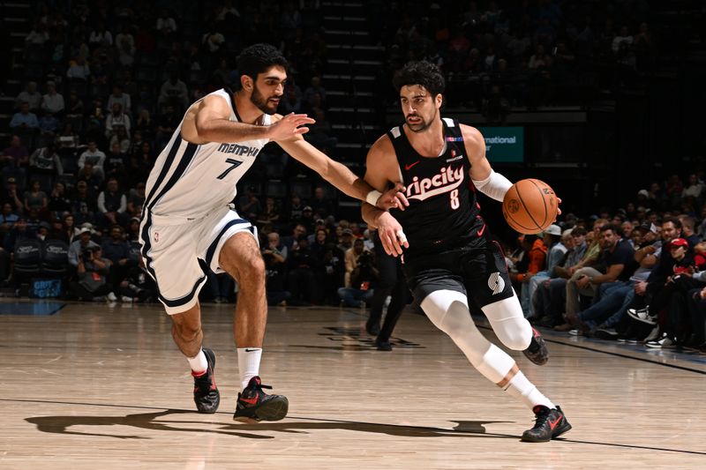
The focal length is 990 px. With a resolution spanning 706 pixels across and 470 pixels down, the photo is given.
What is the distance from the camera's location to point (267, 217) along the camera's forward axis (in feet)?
48.7

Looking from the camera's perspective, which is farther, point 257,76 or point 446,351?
point 446,351

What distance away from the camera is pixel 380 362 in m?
7.52

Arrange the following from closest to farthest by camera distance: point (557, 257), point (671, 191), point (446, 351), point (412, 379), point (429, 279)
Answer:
1. point (429, 279)
2. point (412, 379)
3. point (446, 351)
4. point (557, 257)
5. point (671, 191)

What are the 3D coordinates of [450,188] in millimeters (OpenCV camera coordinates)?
(460, -221, 4680)

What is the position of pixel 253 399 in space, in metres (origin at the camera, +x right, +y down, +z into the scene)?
(-0.45, 0.75, 4.51)

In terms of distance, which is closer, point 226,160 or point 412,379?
point 226,160

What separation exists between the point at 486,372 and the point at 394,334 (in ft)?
18.2

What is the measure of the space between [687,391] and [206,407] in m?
3.04

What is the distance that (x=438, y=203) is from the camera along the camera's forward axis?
4672 millimetres

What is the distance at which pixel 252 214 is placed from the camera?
14.9 meters

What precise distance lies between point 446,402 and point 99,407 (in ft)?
6.18

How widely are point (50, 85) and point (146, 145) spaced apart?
2571 millimetres

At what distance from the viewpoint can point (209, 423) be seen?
4664mm

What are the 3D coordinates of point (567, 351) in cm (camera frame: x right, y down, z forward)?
(186, 101, 861)

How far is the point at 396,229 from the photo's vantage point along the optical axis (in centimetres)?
436

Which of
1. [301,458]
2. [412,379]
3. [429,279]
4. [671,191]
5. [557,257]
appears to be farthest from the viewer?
[671,191]

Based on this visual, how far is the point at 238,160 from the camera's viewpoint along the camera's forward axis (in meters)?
4.77

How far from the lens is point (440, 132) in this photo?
4.66 meters

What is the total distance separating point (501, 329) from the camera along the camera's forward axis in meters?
4.64

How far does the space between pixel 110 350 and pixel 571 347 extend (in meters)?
4.02

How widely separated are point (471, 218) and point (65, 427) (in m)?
2.12

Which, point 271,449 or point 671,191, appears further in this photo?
point 671,191
